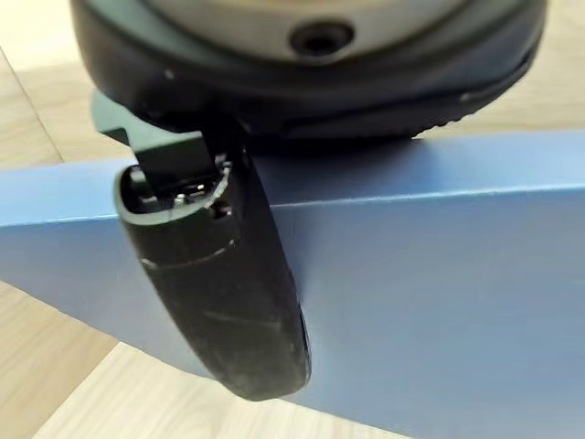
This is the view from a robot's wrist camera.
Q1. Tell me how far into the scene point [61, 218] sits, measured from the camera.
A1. 9.9 centimeters

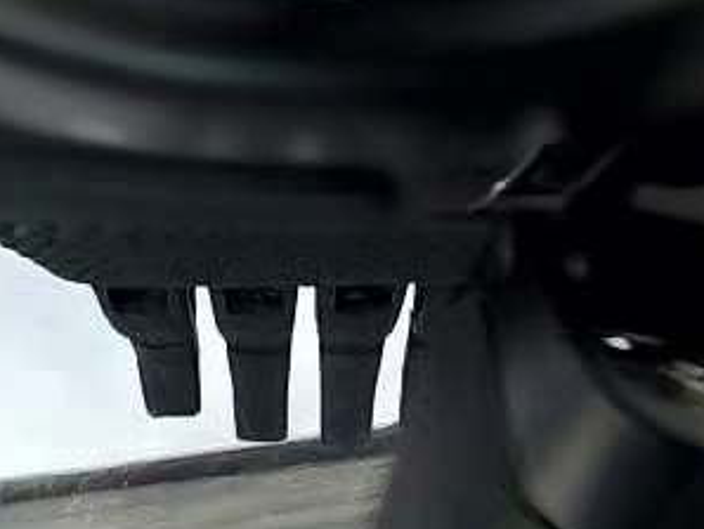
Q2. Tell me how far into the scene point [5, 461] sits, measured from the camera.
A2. 60.3 centimeters

